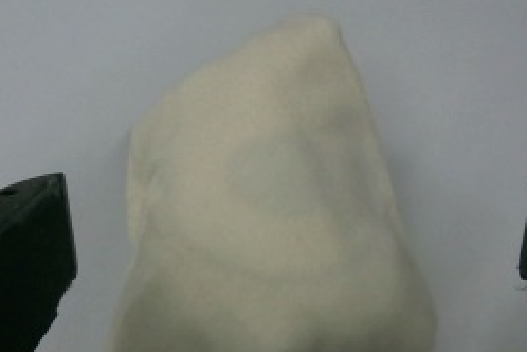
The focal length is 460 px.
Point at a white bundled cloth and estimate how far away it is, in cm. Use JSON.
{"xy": [274, 283], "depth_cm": 9.1}
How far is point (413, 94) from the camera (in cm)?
17.3
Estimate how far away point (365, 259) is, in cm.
9.6
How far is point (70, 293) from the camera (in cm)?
15.2
